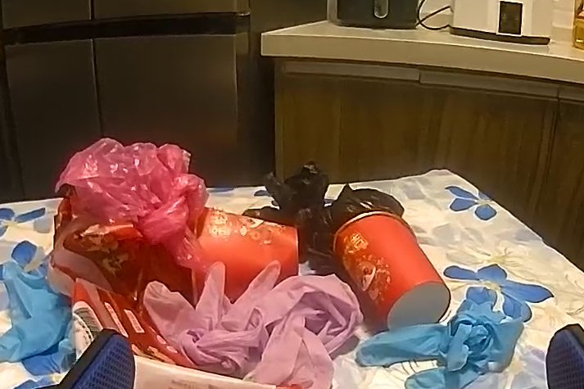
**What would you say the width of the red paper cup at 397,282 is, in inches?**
2.2 in

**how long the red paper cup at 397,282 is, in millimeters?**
97 mm

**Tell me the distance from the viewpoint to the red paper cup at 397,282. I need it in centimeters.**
34.8 cm

